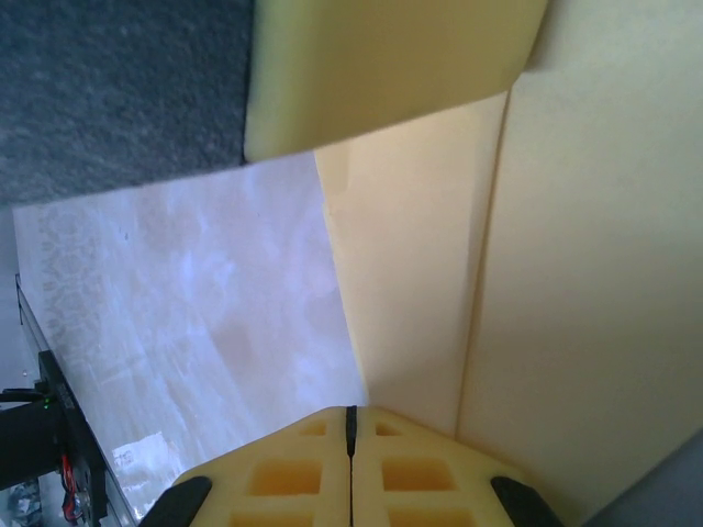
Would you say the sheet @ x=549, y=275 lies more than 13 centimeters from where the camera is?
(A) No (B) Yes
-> A
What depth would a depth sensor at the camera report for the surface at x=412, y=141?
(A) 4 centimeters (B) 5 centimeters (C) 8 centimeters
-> C
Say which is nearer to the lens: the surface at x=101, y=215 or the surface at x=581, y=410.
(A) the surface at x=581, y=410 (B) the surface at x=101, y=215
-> A
